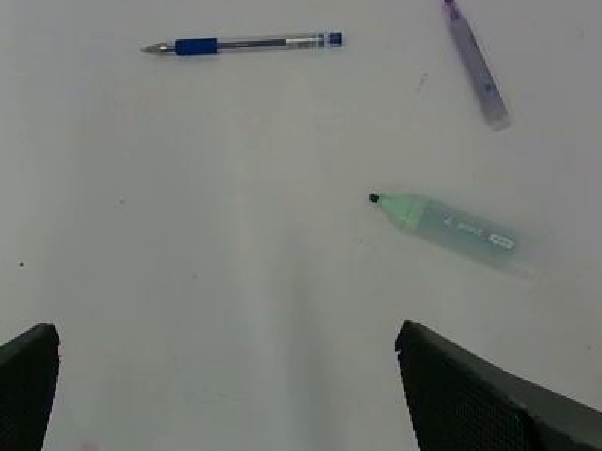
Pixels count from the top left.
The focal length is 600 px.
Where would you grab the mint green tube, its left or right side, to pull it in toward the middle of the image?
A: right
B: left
B
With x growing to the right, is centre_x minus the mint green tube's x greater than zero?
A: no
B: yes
A
